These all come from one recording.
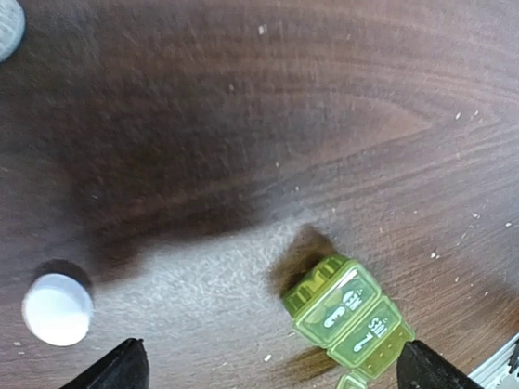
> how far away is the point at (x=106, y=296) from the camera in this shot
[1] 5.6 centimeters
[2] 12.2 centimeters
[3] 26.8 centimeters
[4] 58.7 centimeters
2
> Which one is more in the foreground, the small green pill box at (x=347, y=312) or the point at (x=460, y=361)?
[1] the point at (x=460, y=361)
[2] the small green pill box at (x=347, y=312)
2
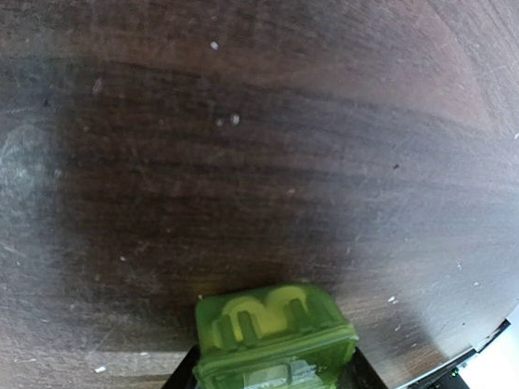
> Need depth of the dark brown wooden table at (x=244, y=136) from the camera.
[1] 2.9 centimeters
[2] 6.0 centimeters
2
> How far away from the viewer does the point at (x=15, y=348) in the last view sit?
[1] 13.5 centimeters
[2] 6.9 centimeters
2
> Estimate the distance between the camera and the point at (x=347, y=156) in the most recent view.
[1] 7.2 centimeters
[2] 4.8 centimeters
1
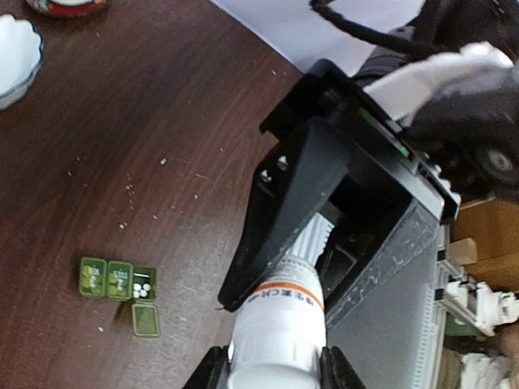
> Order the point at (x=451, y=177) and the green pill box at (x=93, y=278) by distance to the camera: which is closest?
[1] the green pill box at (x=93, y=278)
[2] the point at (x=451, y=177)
2
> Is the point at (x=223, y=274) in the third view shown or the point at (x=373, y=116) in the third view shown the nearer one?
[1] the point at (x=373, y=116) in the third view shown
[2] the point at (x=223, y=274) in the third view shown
1
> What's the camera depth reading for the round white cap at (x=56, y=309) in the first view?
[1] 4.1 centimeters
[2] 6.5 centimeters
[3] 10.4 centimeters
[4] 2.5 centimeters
3
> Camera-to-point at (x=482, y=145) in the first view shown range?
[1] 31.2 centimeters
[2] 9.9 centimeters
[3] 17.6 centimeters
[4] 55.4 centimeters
3
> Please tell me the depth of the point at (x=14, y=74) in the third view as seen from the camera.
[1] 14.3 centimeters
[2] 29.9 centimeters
2
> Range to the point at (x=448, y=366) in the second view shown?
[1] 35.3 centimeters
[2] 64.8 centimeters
1
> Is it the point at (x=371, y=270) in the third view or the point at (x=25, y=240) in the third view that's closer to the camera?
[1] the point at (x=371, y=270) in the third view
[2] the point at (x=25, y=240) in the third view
1
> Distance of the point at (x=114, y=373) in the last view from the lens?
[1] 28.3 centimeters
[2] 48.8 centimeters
1
